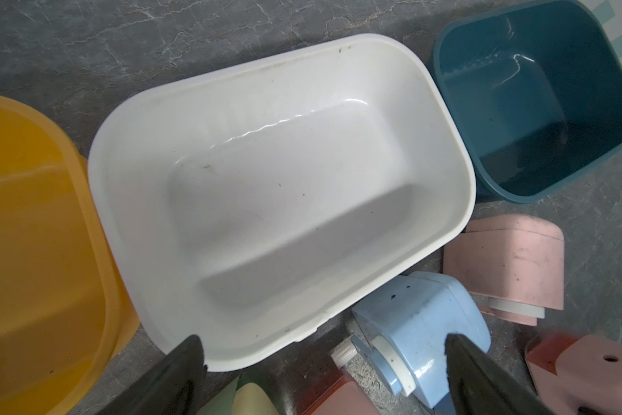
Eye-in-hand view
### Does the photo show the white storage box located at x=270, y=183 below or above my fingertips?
The white storage box located at x=270, y=183 appears above the fingertips in the photo.

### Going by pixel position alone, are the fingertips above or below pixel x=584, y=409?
The fingertips appear above pixel x=584, y=409 in the shot.

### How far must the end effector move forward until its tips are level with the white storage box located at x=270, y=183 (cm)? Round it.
I'd say 14 cm.

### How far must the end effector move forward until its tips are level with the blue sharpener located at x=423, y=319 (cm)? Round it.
I'd say 5 cm.

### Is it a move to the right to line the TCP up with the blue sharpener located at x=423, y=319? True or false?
true

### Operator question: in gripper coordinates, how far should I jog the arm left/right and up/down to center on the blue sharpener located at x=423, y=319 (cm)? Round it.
You'd move 6 cm to the right and 4 cm down.

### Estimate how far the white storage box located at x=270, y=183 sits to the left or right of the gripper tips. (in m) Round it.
Maybe 0.04 m to the left.

